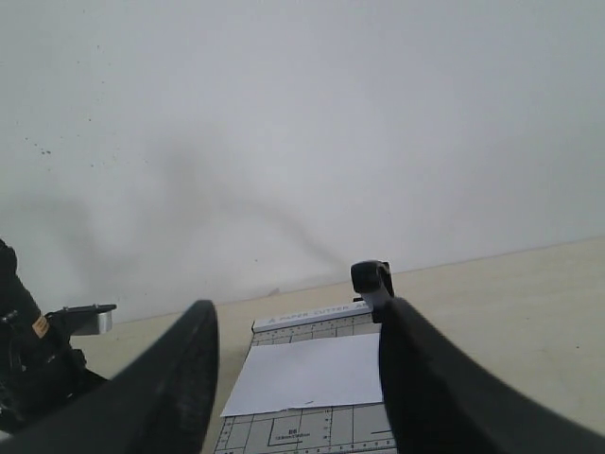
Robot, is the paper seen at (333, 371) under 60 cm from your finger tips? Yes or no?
Yes
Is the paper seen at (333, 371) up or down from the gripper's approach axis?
Down
